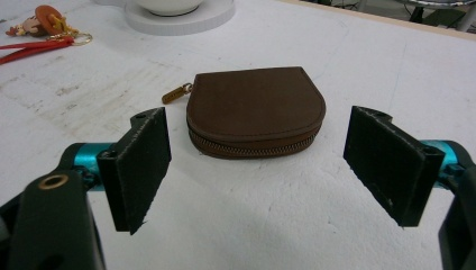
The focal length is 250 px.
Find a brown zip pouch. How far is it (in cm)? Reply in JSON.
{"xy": [256, 108], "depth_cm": 18.3}
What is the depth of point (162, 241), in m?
0.146
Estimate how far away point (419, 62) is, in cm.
27.4
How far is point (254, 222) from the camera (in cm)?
15.3
